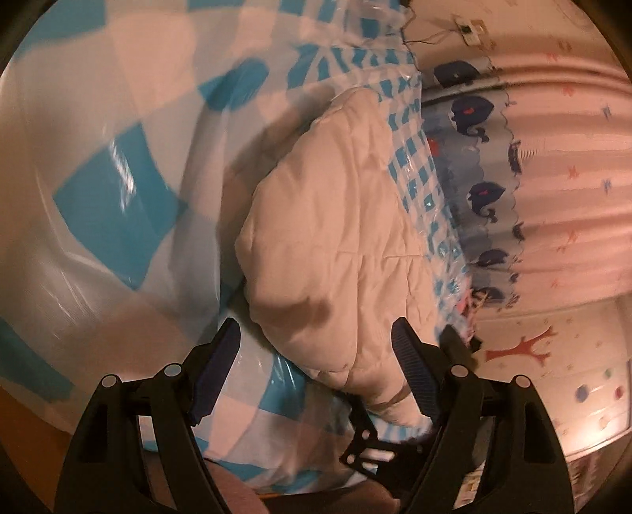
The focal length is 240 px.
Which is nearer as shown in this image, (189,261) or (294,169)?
(189,261)

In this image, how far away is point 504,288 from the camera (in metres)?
1.294

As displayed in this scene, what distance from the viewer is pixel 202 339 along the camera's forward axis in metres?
0.106

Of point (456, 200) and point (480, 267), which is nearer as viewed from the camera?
point (456, 200)

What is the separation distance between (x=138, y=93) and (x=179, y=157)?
0.137 feet

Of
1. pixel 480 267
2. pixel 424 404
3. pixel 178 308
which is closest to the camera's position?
pixel 424 404

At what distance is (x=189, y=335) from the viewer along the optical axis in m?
0.100

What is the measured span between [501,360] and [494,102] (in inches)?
67.43

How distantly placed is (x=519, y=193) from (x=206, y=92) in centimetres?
131.2

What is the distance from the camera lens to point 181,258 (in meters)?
0.101

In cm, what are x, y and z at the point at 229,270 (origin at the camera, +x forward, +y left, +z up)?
(13.2, 4.7, -0.7)

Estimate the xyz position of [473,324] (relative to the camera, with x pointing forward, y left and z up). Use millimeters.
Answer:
(1253, -1001, -414)

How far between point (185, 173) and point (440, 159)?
3.675 feet

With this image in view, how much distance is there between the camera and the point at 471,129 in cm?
77.3

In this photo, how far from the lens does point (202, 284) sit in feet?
0.359

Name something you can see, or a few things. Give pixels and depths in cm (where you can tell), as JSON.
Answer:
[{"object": "blue-and-white checked cover", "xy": [111, 206]}, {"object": "pink curtain", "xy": [573, 178]}, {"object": "cream quilted garment", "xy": [340, 245]}, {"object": "whale-print curtain", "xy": [482, 194], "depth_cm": 95.9}, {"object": "red tree sticker", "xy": [521, 348]}]

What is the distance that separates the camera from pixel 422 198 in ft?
2.298

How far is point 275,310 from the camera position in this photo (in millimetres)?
129
